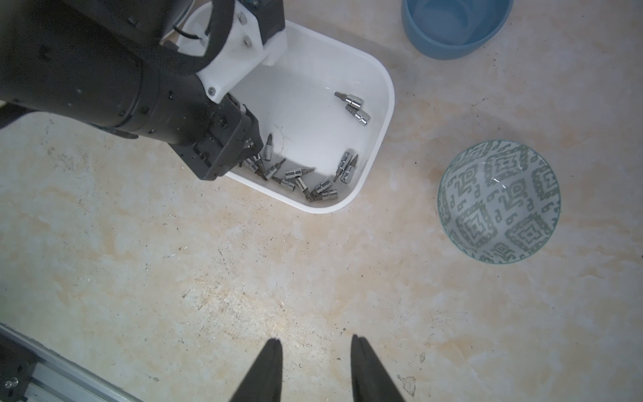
Checking: how far is the small blue bowl located at column 447, row 27 from my camera right now? No need to be exact. The small blue bowl located at column 447, row 27 appears at a camera distance of 29 cm.
hmm, the small blue bowl located at column 447, row 27... left of my hand or right? Relative to my fingers, the small blue bowl located at column 447, row 27 is on my right.
In the gripper's frame, what's the up/down move from the current aim to the small blue bowl located at column 447, row 27? No need to be exact. In the tool frame, the up-or-down offset from the tool line to the small blue bowl located at column 447, row 27 is 16 cm up.
